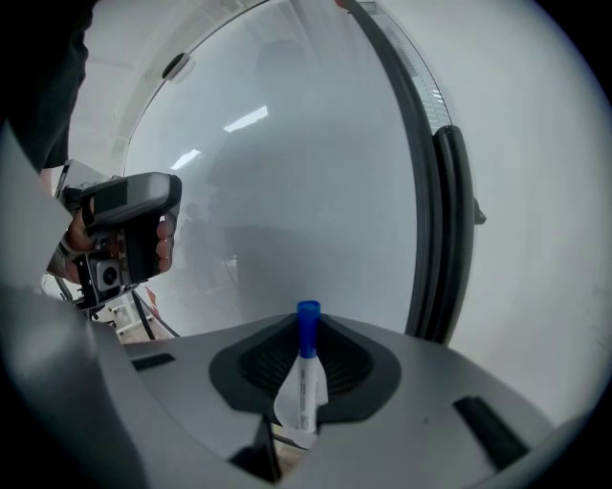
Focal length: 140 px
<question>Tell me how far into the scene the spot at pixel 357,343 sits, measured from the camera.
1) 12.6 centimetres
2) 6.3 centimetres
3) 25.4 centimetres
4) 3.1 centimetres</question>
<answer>2)</answer>
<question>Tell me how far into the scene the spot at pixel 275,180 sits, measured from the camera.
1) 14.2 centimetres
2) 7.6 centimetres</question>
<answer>1)</answer>
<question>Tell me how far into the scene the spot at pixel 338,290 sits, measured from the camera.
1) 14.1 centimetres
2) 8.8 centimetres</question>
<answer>1)</answer>
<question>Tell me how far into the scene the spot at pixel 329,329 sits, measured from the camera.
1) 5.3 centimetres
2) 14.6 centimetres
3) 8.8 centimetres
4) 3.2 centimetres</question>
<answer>3)</answer>
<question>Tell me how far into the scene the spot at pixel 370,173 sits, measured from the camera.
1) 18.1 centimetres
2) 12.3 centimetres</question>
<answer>2)</answer>
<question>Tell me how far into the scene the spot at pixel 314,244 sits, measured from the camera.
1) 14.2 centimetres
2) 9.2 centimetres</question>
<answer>1)</answer>
